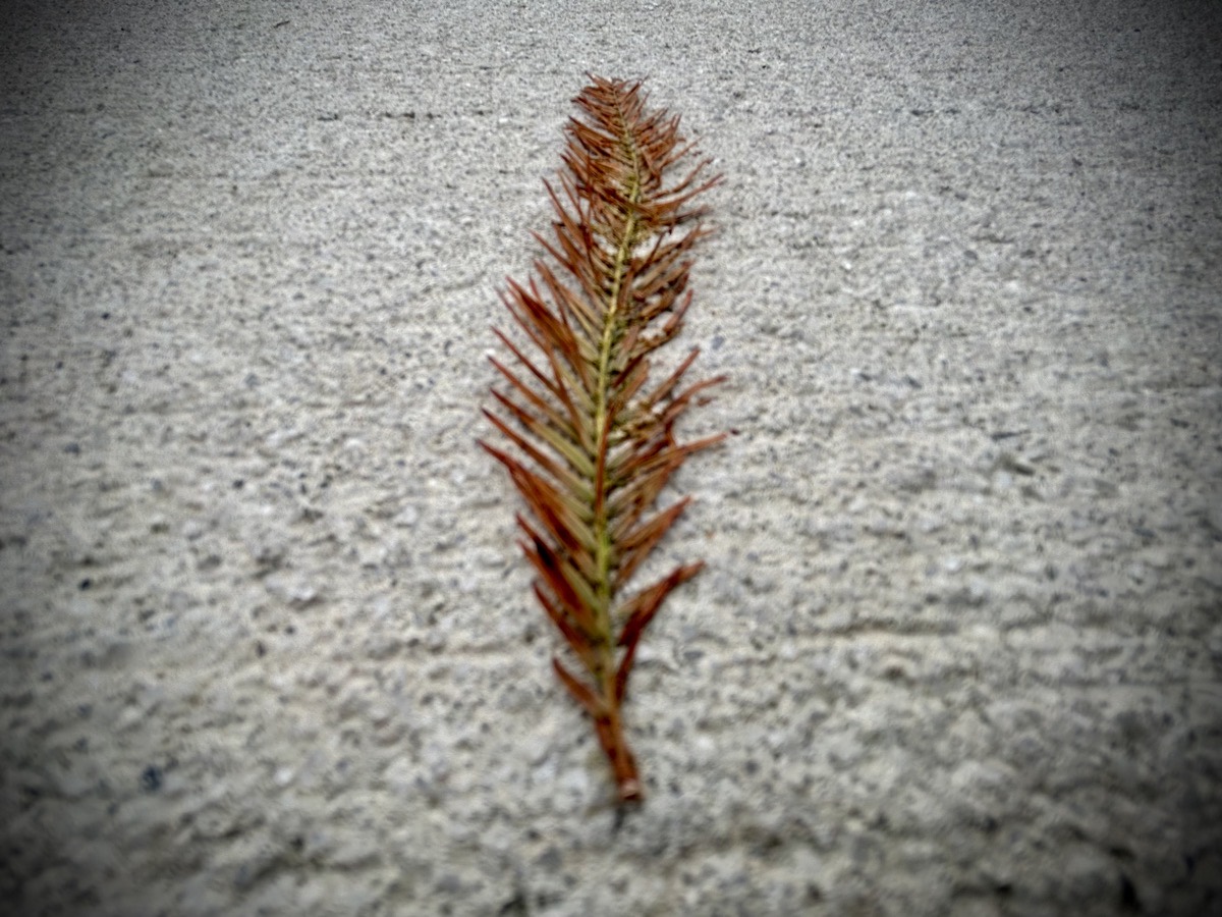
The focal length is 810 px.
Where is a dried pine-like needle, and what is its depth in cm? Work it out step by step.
Position in the image: (603, 389)
Edge pixels: (622, 81), (622, 800)
Size in pixels = 800 - 81 = 719 px
Actual size: about 7.5 cm
Distance = focal length * actual size / size in pixels = 810 * 7.5 / 719 = 8.4 cm
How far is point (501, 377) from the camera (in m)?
0.089
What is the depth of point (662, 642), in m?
0.068
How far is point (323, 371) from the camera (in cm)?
9.0
